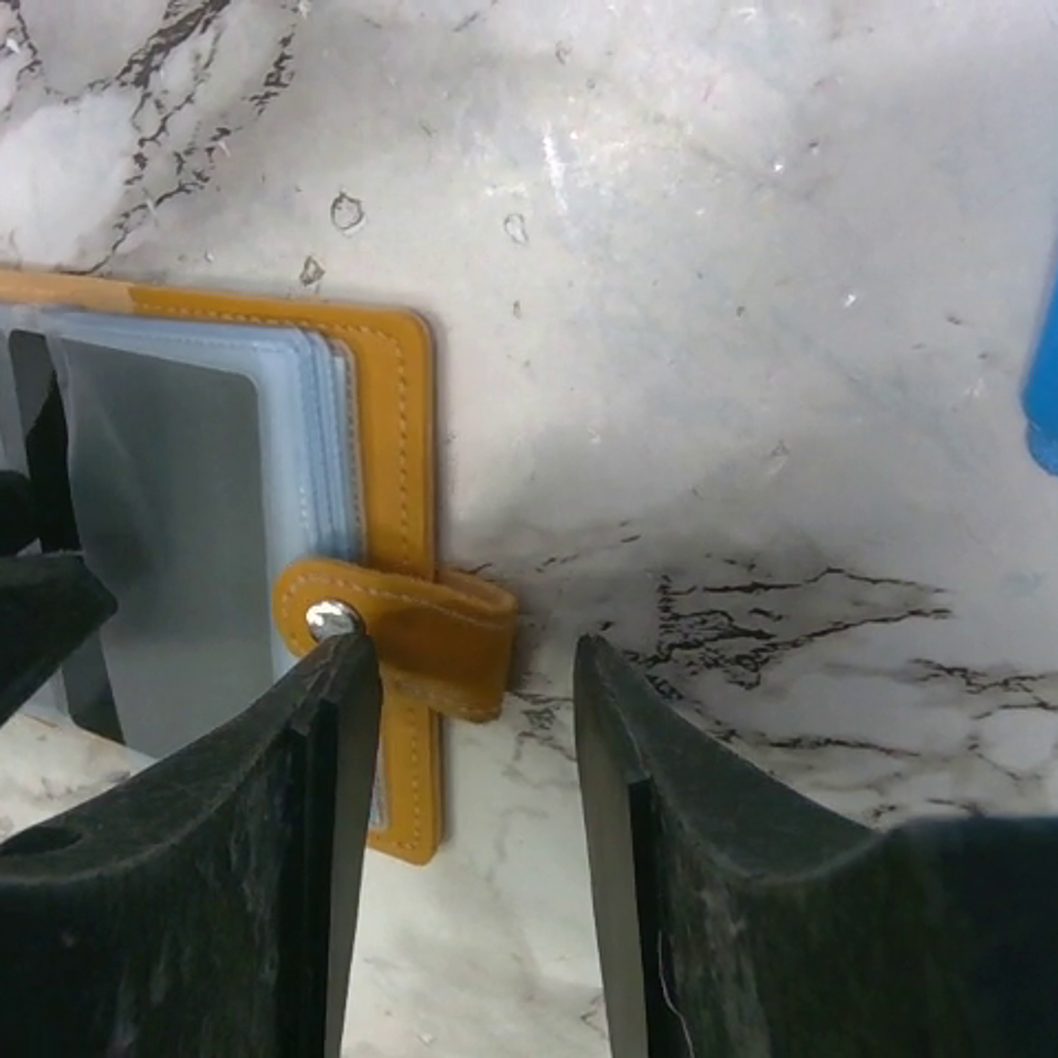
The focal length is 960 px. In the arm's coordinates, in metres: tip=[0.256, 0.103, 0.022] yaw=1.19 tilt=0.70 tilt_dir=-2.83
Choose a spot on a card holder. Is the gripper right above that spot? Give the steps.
Card holder: at (173, 358)
Going straight down, the gripper lands at: (475, 653)
Gap right in the image ≈ -0.054 m
Gap up in the image ≈ 0.043 m
Image right, in the arm's axes = (cos(yaw), sin(yaw)) = (cos(1.19), sin(1.19)) = (0.372, 0.928)
Image up, in the arm's axes = (-sin(yaw), cos(yaw)) = (-0.928, 0.372)
Move = gap right × image right + gap up × image up = -0.054 × (0.372, 0.928) + 0.043 × (-0.928, 0.372) = (-0.060, -0.034) m
Target = tip + move = (0.256, 0.103) + (-0.060, -0.034) = (0.196, 0.069) m
Distance to move = √((-0.060)² + (-0.034)²) = 0.069 m
Lined up (within 0.02 m)? 0.069 ≥ 0.02, so no
